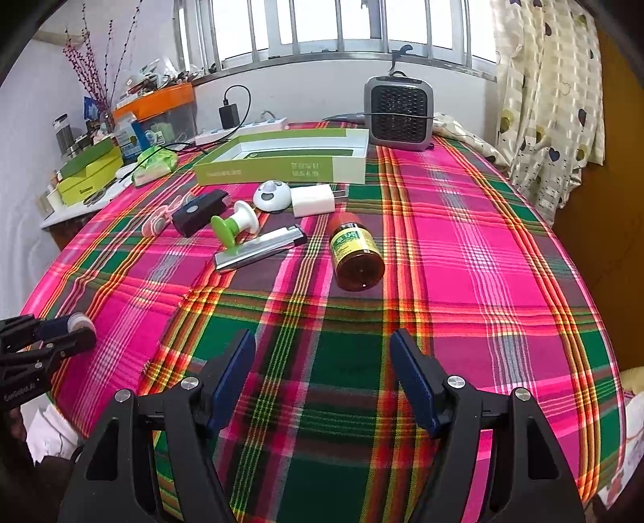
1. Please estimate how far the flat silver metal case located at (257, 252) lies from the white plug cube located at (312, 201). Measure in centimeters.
7.1 centimeters
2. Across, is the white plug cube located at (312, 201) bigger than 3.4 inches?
no
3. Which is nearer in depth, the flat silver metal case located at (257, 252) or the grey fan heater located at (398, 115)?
the flat silver metal case
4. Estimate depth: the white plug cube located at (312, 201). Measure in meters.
0.221 meters
